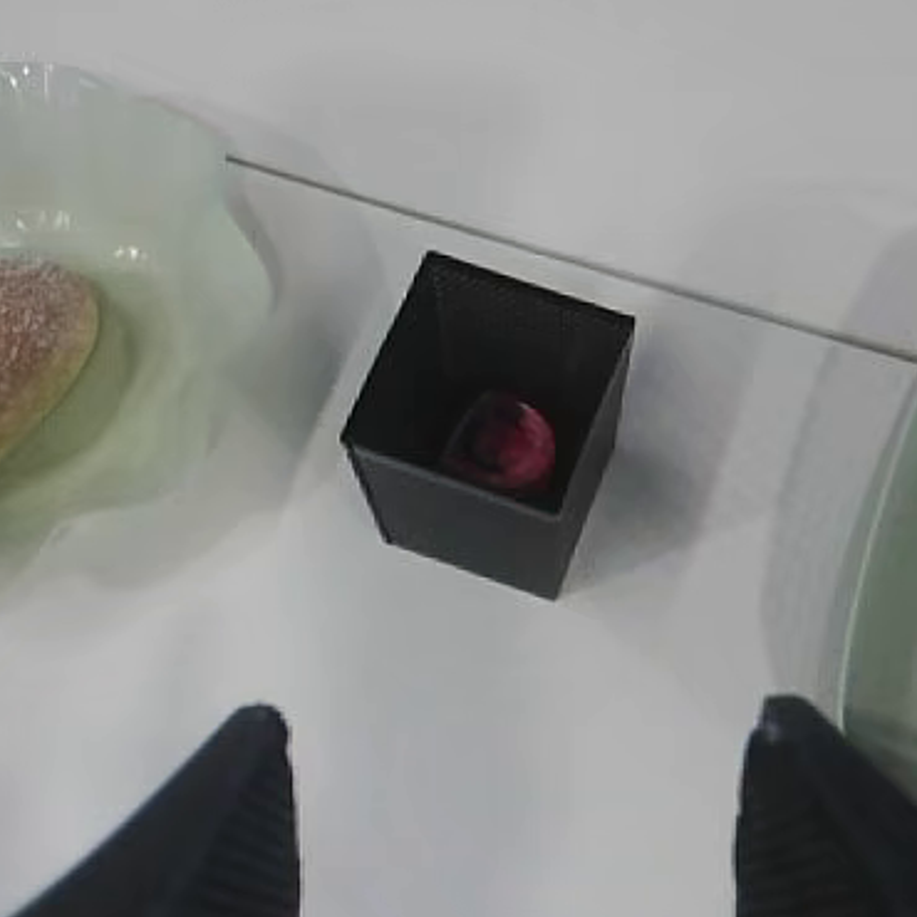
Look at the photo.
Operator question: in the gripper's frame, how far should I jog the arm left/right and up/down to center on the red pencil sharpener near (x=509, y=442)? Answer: 0.6 centimeters to the right and 10.4 centimeters down
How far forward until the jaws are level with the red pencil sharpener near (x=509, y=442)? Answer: roughly 32.4 centimeters
